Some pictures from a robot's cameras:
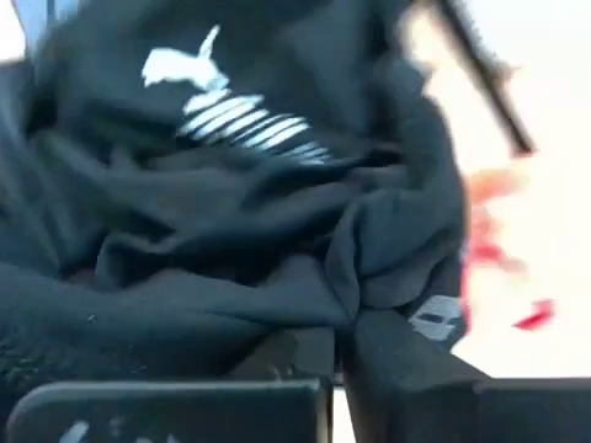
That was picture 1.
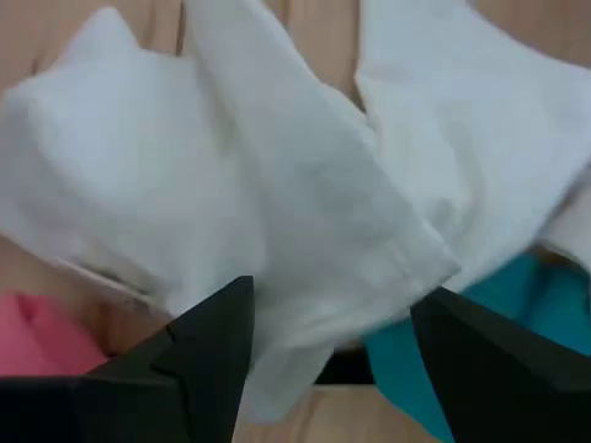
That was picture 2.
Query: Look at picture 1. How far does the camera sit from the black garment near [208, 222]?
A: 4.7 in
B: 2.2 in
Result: A
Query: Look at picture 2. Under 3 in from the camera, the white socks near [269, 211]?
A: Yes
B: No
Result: B
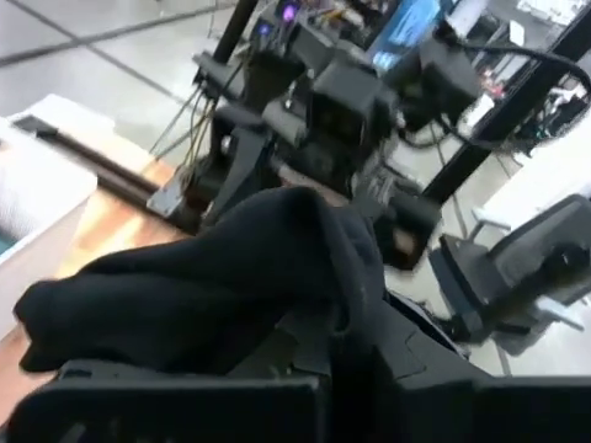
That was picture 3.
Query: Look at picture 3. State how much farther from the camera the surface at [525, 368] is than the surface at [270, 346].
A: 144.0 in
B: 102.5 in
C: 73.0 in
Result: B
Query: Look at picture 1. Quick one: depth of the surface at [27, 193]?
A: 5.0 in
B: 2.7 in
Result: A
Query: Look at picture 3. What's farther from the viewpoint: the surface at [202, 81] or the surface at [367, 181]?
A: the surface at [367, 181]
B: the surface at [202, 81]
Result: B
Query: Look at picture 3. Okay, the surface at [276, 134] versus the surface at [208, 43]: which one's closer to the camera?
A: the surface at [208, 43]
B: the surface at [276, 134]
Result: B
